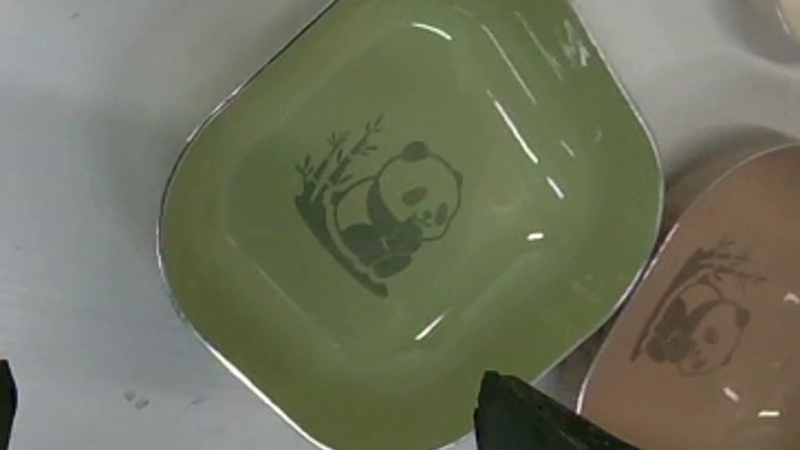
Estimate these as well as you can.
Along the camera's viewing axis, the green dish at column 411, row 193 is 28.9cm out.
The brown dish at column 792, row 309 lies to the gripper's right.
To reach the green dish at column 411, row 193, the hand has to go right.
